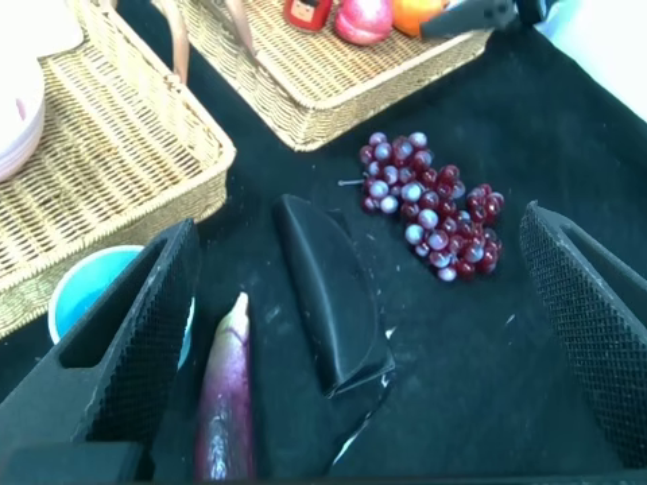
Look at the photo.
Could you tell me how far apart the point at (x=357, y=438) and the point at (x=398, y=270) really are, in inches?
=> My estimate is 6.3 in.
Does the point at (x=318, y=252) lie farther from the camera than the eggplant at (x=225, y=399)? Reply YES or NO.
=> YES
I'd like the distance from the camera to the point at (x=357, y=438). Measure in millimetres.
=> Looks like 345 mm.
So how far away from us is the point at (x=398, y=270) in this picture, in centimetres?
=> Around 43.0 cm.
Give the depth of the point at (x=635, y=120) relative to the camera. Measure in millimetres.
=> Close to 676 mm.
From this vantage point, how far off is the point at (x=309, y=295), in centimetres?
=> I'd estimate 36.4 cm.
